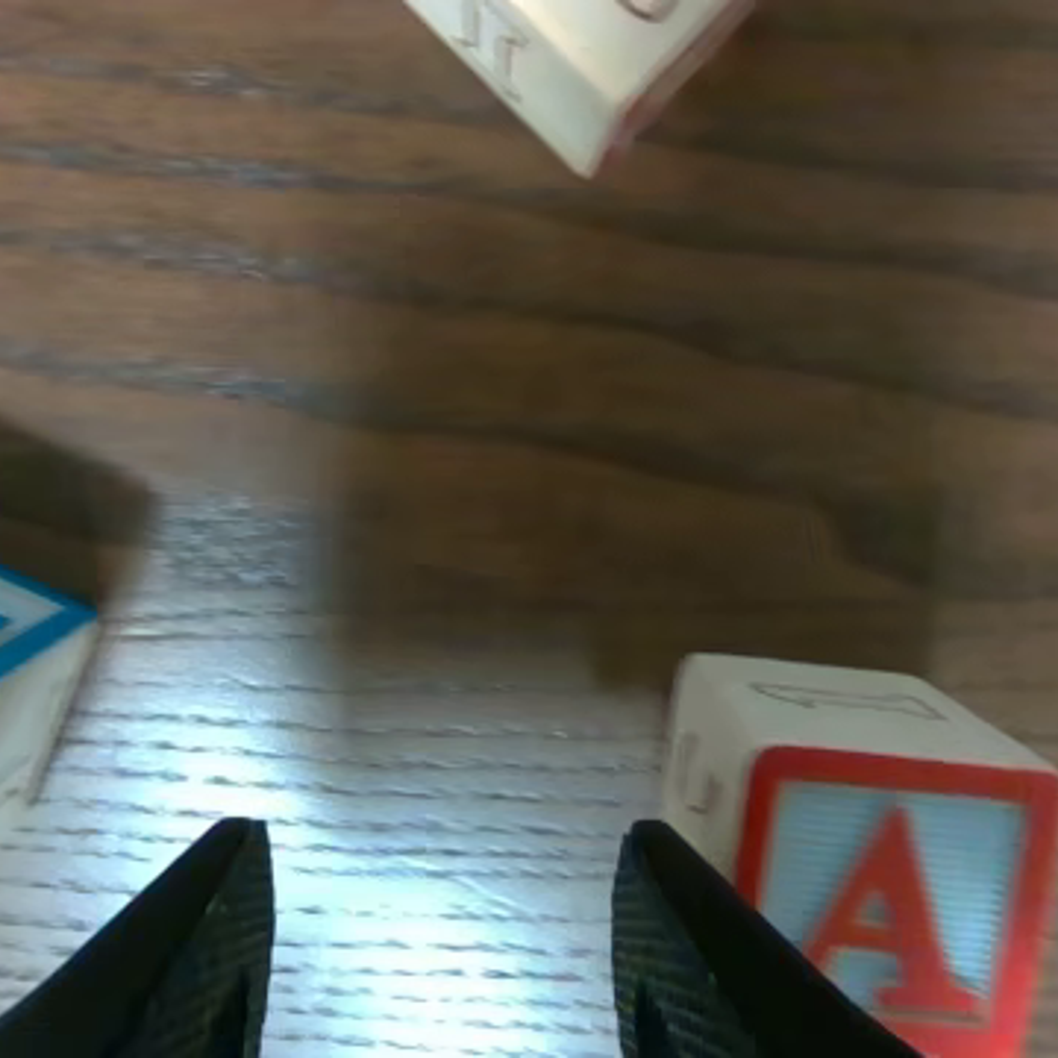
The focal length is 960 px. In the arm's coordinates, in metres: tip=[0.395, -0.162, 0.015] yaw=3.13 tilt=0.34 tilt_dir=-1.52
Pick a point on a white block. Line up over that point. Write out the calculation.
White block: at (586, 60)
Where the gripper would land: (430, 779)
Gap right in the picture ≈ 0.013 m
Gap up in the picture ≈ 0.074 m
Picture right, in the arm's axes = (cos(yaw), sin(yaw)) = (cos(3.13), sin(3.13)) = (-1.000, 0.012)
Picture up, in the arm's axes = (-sin(yaw), cos(yaw)) = (-0.012, -1.000)
Move = gap right * picture right + gap up * picture up = 0.013 * (-1.000, 0.012) + 0.074 * (-0.012, -1.000) = (-0.014, -0.074) m
Goal = tip + move = (0.395, -0.162) + (-0.014, -0.074) = (0.381, -0.236) m
Distance to move = sqrt((-0.014)^2 + (-0.074)^2) = 0.075 m
Lined up before the move (within 0.02 m)? 0.075 >= 0.02, so no
